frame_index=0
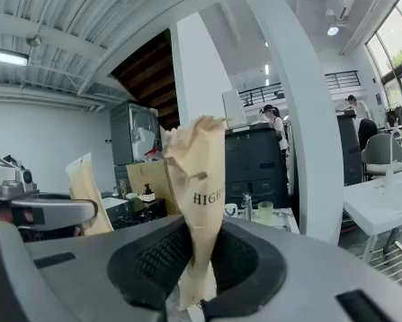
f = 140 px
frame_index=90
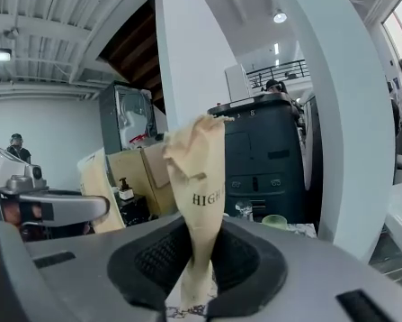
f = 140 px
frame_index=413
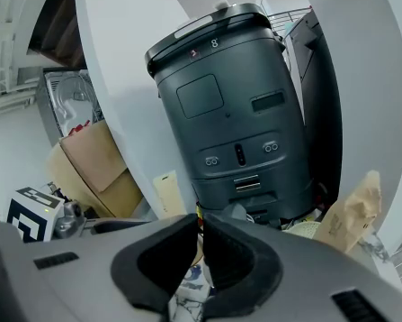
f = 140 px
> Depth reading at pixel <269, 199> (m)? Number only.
0.56
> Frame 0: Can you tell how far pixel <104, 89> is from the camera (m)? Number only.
2.22
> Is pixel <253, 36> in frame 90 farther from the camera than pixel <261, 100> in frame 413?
Yes.
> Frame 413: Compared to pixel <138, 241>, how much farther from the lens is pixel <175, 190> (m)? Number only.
0.17
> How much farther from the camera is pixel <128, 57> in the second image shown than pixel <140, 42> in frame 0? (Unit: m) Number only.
0.36
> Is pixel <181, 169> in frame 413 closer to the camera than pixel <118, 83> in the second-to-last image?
Yes.
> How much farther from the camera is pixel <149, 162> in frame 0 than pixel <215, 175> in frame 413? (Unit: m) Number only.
0.50
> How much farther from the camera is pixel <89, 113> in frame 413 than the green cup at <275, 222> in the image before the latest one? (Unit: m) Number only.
0.66
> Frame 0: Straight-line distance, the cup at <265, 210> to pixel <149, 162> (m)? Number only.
0.88
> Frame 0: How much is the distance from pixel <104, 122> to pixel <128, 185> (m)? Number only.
2.78
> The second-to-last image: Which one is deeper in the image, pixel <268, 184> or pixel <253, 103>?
pixel <268, 184>
